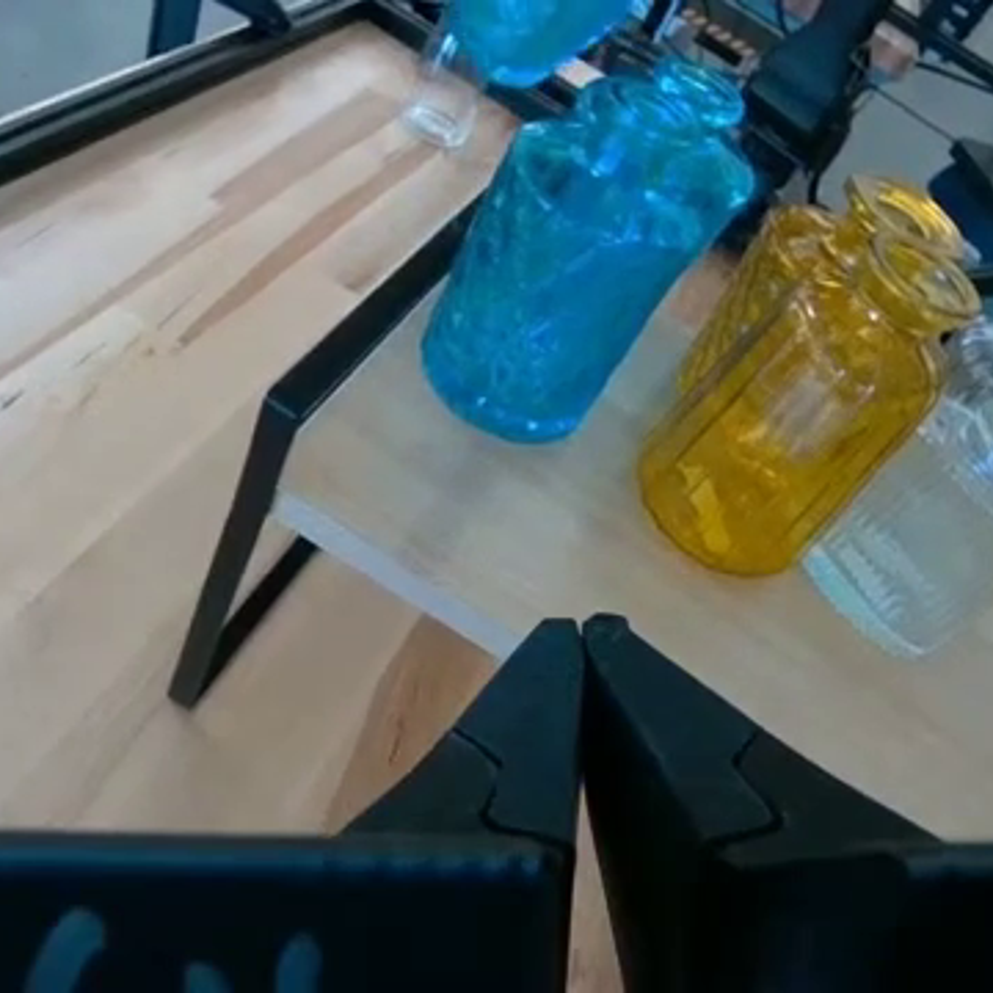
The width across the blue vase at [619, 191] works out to 6.3 cm.
